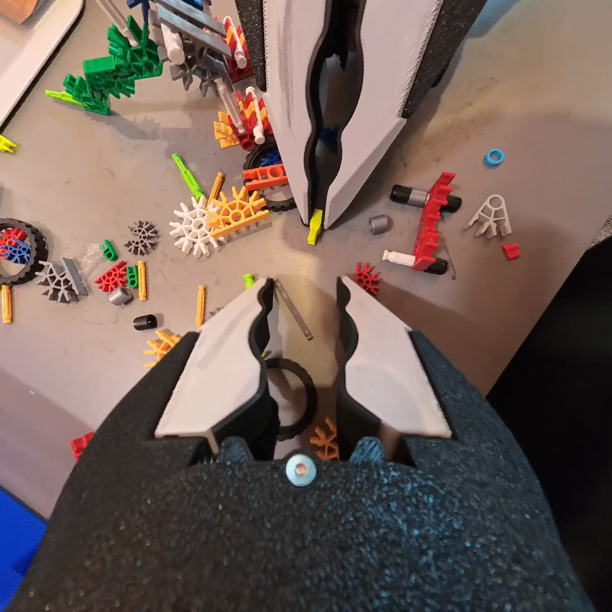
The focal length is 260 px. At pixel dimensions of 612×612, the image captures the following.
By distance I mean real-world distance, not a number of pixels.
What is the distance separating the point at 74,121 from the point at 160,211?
9.9cm

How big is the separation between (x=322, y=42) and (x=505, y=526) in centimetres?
15.4

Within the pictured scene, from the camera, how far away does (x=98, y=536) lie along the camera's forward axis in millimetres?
44

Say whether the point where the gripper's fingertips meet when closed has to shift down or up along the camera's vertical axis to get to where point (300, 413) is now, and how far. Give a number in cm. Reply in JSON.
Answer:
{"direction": "down", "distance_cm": 7.7}

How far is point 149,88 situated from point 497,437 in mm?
269

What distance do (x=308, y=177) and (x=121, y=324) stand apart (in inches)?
5.73

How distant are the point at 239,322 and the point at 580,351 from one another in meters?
0.154

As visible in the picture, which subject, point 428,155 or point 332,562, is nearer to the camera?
point 332,562

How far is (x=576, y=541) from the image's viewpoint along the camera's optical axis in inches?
3.53

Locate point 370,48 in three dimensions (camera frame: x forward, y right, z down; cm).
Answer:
(9.4, 2.4, -9.4)

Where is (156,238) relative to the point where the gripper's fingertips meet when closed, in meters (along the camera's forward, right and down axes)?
(0.016, -0.098, -0.029)

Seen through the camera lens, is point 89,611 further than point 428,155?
No

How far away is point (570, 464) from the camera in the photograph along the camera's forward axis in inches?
3.93

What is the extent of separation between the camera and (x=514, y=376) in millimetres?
135

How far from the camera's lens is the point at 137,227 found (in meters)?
0.166

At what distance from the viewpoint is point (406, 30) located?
8.9cm

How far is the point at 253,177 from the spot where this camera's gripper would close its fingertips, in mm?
72

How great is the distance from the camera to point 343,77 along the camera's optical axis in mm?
167

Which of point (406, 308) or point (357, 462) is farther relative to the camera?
point (406, 308)

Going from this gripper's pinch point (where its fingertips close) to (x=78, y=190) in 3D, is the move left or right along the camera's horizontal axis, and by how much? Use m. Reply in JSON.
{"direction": "left", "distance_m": 0.157}

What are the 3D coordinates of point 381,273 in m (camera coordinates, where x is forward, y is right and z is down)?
(0.152, 0.045, -0.019)

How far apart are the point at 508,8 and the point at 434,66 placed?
0.480 ft

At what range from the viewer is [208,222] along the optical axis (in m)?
0.153

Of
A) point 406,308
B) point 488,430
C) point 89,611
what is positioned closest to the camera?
point 89,611

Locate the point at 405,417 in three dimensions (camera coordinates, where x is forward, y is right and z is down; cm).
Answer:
(6.5, 2.5, 2.8)

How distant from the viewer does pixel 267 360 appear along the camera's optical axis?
5.90 inches

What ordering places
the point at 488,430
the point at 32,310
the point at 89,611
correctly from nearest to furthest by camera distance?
the point at 89,611, the point at 488,430, the point at 32,310
